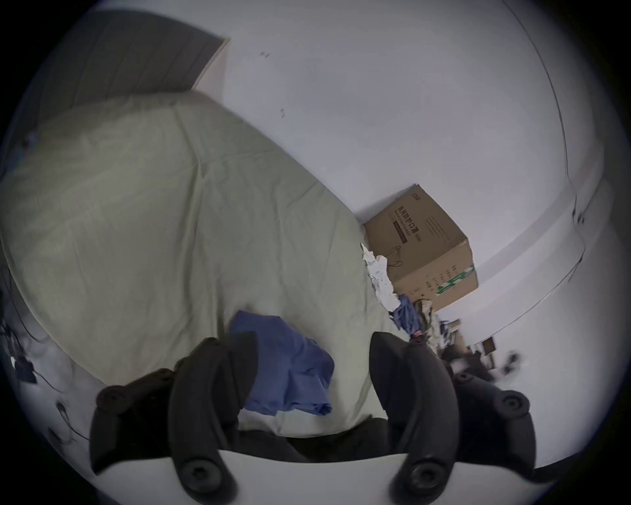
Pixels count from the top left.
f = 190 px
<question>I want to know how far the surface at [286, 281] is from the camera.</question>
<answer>16.8 in.</answer>
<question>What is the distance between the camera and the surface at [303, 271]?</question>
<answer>19.6 in.</answer>
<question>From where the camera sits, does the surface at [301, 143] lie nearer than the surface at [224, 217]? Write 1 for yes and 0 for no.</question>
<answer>0</answer>
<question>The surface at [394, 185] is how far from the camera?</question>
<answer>44.7 in.</answer>
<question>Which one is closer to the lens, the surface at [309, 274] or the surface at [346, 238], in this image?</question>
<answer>The surface at [309, 274].</answer>
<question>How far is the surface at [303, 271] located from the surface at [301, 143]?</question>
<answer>33.5 in.</answer>
